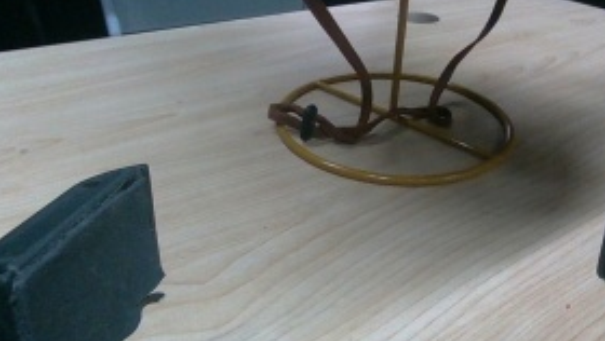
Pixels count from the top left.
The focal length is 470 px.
Let me know how far beyond the point at (344, 167) the point at (132, 26) sits along the viewing direction. 1.418 m
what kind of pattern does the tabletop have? it has a pale wood grain pattern with wavy lines.
how far away is the thin upright rod at (400, 31) from the point at (377, 91) 0.079 m
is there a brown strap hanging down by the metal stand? yes, there is
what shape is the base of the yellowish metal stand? a round ring
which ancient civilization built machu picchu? the inca
